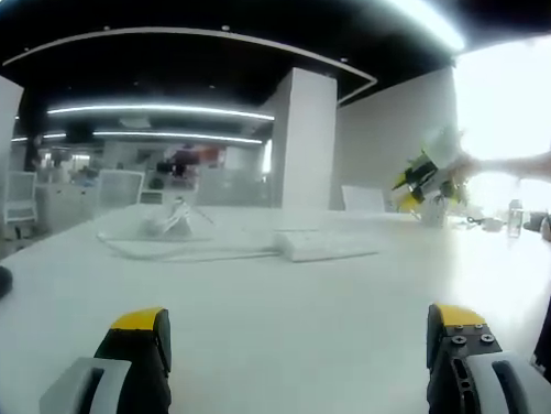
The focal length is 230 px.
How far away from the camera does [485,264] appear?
304 millimetres

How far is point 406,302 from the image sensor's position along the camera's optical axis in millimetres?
218

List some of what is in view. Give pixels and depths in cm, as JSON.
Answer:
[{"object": "power strip", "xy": [324, 243], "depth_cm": 37.6}, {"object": "white pillar", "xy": [305, 135], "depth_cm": 281.9}]

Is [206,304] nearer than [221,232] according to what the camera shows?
Yes

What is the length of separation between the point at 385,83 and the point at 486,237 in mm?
2471

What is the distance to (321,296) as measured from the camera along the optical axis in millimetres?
243

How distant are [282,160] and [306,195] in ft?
1.77

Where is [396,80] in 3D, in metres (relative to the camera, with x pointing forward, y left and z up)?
(2.164, -1.392, 1.473)

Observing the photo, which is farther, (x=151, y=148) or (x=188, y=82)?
(x=151, y=148)

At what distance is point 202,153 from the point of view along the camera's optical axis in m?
4.07

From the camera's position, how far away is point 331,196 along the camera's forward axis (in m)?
3.15

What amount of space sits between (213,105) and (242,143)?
2.993 ft

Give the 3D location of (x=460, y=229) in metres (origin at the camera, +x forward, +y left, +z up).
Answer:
(0.711, -0.731, -0.096)

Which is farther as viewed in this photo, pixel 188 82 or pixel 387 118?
pixel 188 82

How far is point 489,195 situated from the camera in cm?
131.9

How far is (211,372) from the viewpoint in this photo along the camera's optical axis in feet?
0.39

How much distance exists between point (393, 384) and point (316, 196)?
114.64 inches

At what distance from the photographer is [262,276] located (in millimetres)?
293
